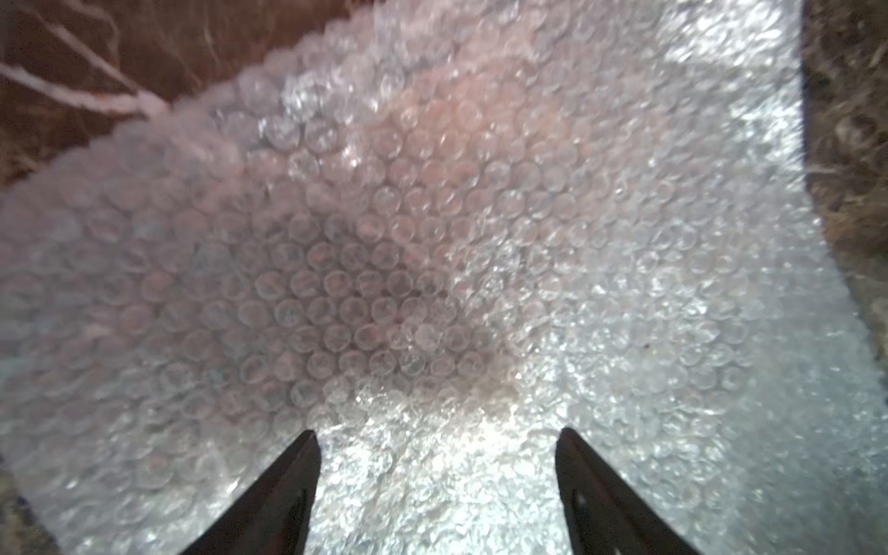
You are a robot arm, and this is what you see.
Along the hand's own axes, what displacement gets it to the bubble wrap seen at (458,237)?
right by 0.8 cm; up by 4.5 cm; forward by 4.8 cm
